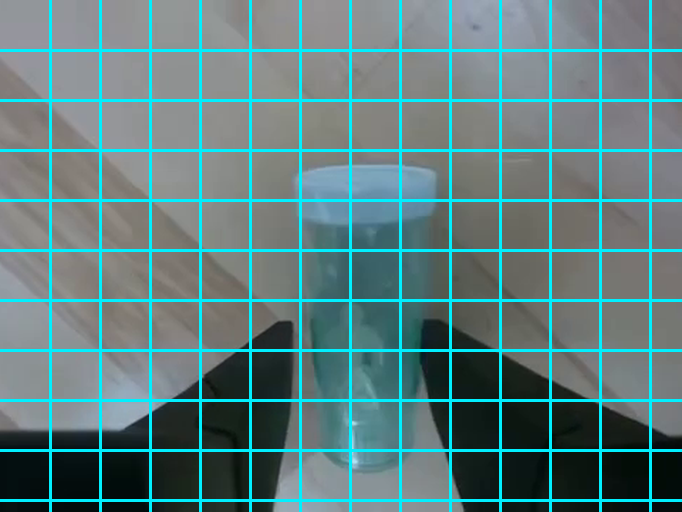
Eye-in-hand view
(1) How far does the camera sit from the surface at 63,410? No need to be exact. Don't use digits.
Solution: one hundred thirty-two millimetres
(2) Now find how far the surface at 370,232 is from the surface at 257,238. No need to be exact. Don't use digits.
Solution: thirty-two millimetres
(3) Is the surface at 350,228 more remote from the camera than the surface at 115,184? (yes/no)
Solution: no
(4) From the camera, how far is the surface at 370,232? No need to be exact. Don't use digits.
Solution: eighty-eight millimetres
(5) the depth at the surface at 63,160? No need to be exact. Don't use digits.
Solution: one hundred eight millimetres
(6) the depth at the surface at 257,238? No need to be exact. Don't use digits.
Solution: one hundred seven millimetres
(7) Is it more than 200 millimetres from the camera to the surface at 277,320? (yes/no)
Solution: no
